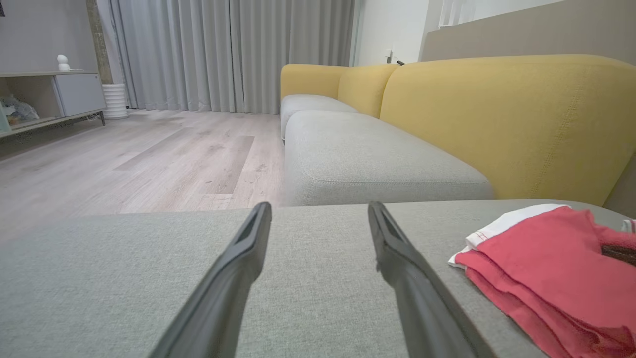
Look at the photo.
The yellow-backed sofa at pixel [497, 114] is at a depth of 0.71m.
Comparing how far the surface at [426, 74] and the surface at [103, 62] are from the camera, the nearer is the surface at [426, 74].
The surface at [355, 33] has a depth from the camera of 3.07m.
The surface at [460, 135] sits 0.85m from the camera.
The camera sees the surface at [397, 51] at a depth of 1.95m.
